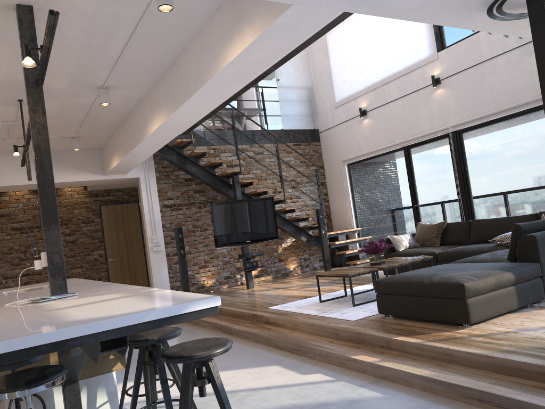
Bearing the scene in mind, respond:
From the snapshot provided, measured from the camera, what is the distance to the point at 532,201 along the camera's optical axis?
636cm

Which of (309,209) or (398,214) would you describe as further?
(309,209)

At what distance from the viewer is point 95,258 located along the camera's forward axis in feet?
30.5

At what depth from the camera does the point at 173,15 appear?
3616 mm

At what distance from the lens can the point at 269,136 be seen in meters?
9.50

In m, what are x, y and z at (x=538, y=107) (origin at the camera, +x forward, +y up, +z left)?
(6.13, 1.35, -3.46)

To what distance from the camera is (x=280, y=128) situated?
1158cm

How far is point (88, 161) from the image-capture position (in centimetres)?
773

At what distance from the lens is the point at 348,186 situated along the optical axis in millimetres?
9488

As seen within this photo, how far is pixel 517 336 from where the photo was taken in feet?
10.3

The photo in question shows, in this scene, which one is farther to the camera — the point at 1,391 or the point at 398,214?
the point at 398,214

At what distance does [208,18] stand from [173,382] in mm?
2772

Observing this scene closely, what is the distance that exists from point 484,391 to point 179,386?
198 centimetres

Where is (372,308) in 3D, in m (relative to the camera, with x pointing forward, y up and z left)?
(4.82, -0.98, -1.02)

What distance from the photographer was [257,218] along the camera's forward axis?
26.6 ft

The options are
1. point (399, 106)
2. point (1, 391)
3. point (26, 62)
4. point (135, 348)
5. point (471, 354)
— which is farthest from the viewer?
point (399, 106)

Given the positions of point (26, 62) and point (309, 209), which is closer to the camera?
point (26, 62)

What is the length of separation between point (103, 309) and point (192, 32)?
2752 millimetres

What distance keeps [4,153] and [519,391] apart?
733 centimetres

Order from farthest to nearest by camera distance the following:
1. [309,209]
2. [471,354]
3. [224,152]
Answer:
1. [309,209]
2. [224,152]
3. [471,354]

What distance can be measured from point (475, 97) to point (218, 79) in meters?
4.55

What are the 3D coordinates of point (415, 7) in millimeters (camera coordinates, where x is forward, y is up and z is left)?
(2629, 1139, -799)

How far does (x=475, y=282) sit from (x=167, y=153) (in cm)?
567
